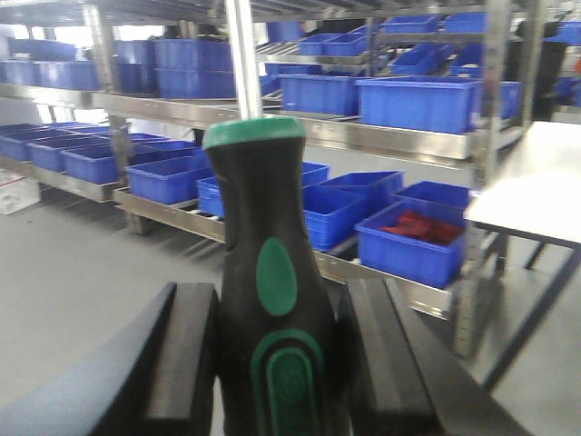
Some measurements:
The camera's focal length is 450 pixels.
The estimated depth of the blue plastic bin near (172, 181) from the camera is 2225 mm.
